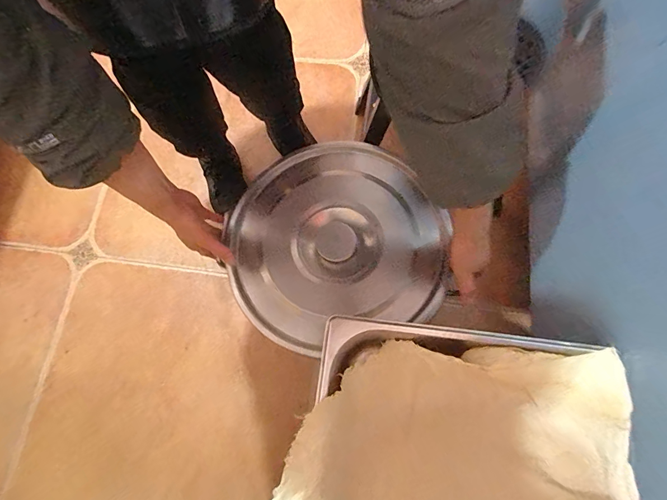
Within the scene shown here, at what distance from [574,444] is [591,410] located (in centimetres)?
3.7

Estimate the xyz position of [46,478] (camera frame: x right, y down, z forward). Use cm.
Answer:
(-59.5, 47.5, 81.1)

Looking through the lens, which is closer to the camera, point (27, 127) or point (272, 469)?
point (27, 127)

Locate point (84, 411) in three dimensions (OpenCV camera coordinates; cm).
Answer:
(-55.2, 35.8, 86.4)

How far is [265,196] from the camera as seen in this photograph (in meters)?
0.674

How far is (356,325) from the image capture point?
454 mm

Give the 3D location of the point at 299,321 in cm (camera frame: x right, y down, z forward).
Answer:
(-5.2, 11.1, 60.0)

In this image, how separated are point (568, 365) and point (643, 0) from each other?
509 millimetres

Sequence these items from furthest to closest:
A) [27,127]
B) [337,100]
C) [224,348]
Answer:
[337,100]
[224,348]
[27,127]

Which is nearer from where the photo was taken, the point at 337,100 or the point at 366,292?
the point at 366,292

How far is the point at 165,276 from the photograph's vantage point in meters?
0.920

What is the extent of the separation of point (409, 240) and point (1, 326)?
966 mm

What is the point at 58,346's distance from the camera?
0.902 m

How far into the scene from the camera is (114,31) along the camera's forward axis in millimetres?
438

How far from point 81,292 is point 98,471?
1.300 ft

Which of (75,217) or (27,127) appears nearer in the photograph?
(27,127)

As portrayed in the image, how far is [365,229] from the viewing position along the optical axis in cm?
62.3

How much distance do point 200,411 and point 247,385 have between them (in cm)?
11.5

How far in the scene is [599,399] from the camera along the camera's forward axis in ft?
1.208

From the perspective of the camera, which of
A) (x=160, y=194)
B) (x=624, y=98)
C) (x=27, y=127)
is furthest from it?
(x=624, y=98)

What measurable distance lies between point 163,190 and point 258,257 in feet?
0.622

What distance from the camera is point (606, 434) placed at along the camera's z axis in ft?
1.175

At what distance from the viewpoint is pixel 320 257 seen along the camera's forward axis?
0.639 meters
